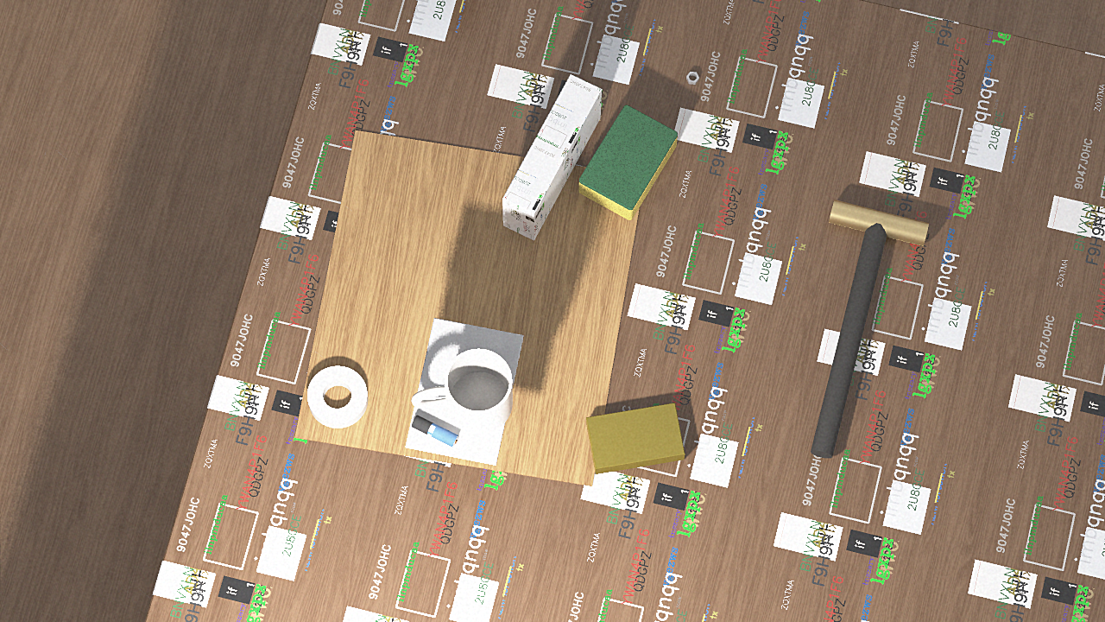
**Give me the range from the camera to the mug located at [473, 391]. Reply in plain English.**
Its depth is about 356 centimetres.

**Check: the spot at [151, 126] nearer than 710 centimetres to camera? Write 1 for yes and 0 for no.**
1

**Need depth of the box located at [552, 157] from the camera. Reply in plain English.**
Its depth is about 371 centimetres.

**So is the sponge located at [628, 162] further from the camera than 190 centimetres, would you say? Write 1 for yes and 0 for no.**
1

